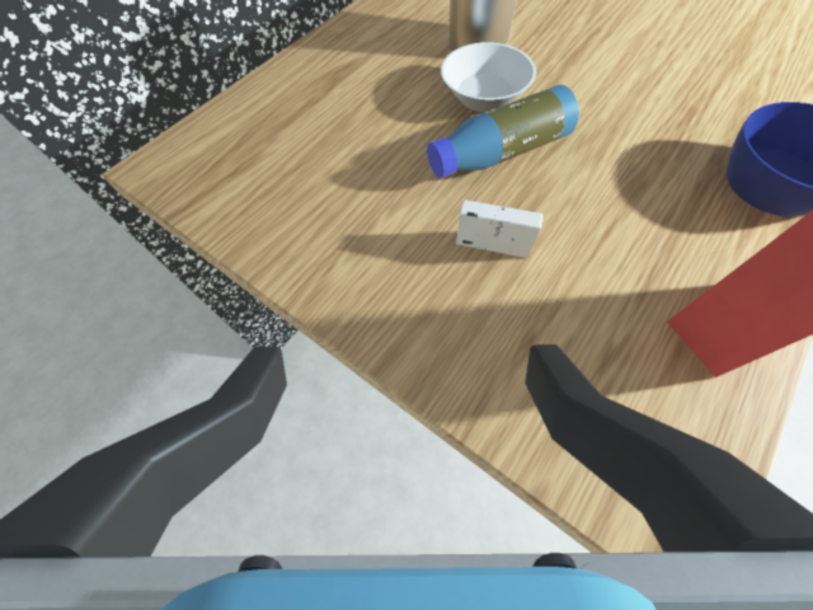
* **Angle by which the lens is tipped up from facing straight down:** 28°
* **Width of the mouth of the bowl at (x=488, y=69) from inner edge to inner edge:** 3.4 inches
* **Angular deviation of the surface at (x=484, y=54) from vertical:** 35°
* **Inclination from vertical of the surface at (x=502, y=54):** 35°
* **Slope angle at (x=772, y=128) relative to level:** 71°
